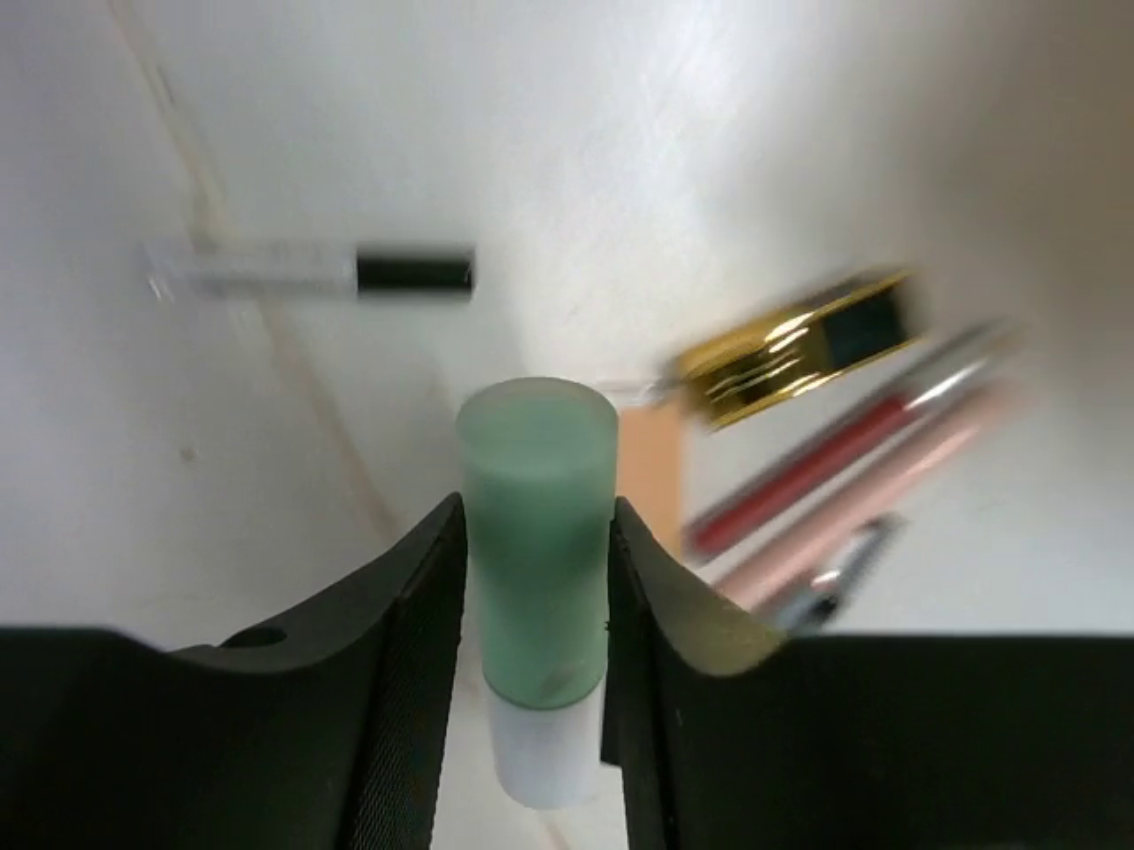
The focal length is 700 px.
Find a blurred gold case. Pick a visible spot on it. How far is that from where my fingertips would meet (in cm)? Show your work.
Where the fingertips would meet: at (538, 513), depth ≈ 14.9 cm
Blurred gold case: at (798, 344), depth ≈ 21.5 cm
Forward = object depth - fingertip depth = 21.5 - 14.9 = 6.6 cm
Right of the fingertips ≈ 7.8 cm
Down from the fingertips ≈ -4.5 cm
Distance = √(forward² + right² + down²) = √(6.6² + 7.8² + (-4.5)²) = 11.2 cm
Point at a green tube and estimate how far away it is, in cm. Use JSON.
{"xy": [537, 532], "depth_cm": 14.0}
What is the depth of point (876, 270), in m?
0.232
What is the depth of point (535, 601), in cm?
15.0
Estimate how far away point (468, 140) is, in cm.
20.7
